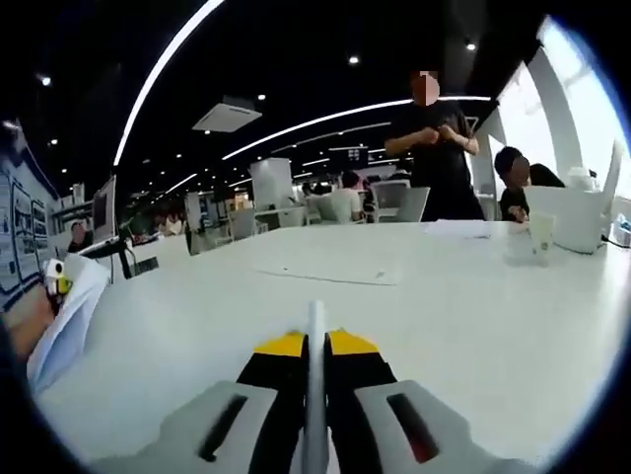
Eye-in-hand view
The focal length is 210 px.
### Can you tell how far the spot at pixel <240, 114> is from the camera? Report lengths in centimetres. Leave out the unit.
268.2

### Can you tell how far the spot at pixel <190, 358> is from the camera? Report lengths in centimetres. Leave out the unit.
17.3

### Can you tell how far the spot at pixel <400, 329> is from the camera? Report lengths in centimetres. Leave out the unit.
19.8

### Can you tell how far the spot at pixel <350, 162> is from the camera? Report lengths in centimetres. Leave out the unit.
280.3

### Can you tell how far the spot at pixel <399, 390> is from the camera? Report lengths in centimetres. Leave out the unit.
6.4

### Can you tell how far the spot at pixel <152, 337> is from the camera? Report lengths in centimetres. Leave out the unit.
20.5

